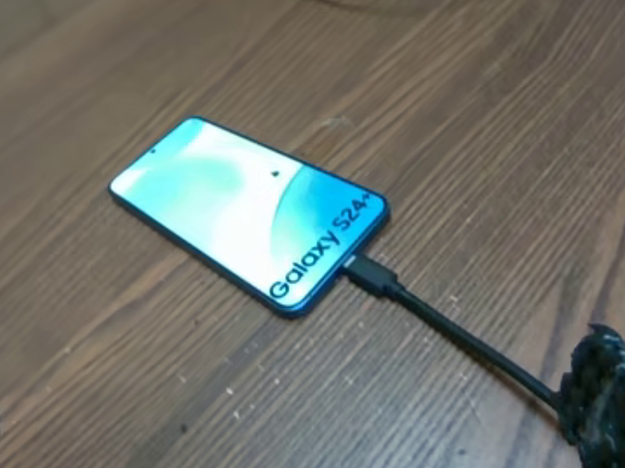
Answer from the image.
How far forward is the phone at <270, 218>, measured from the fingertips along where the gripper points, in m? 0.171 metres
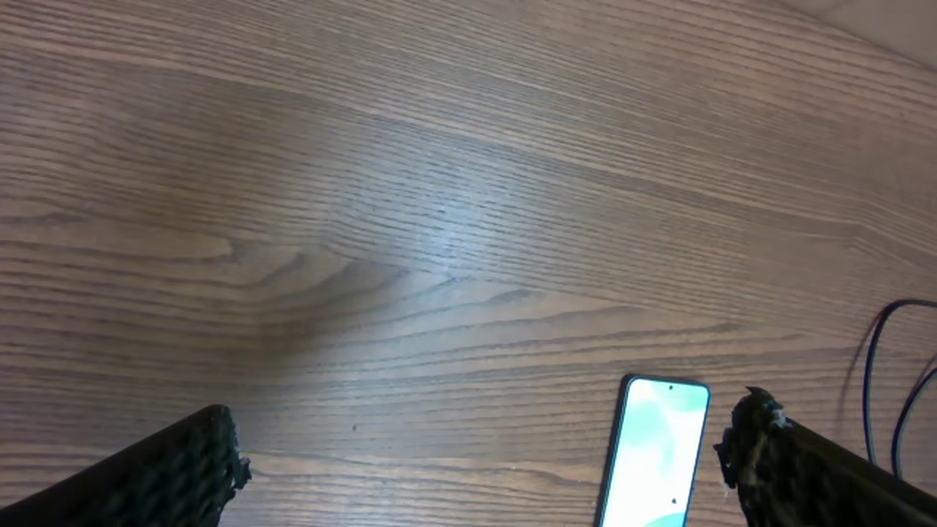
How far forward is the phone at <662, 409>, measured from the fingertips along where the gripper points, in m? 0.200 metres
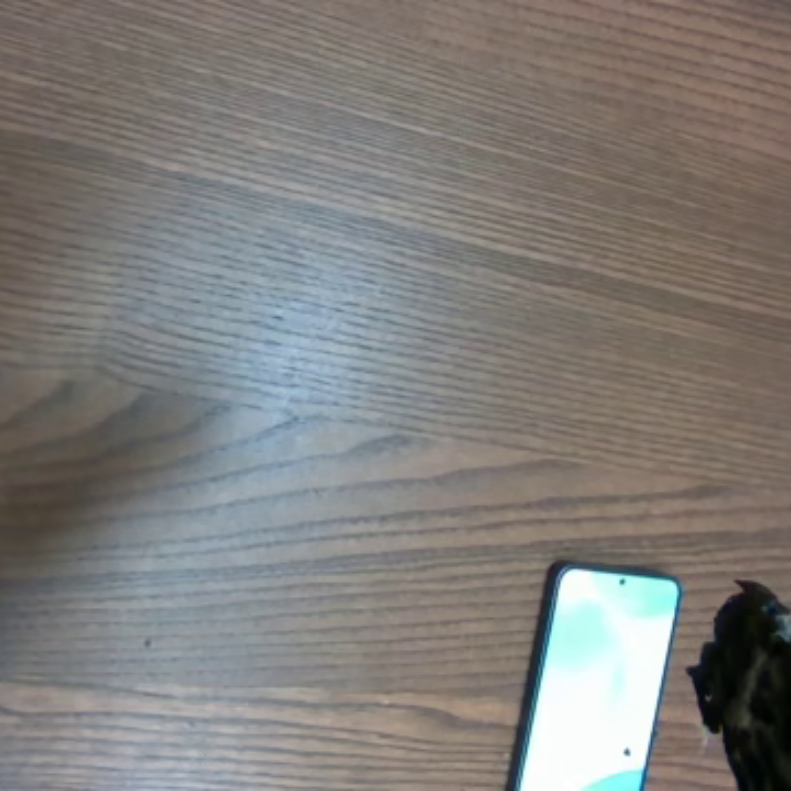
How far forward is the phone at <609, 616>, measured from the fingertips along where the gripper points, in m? 0.199 metres
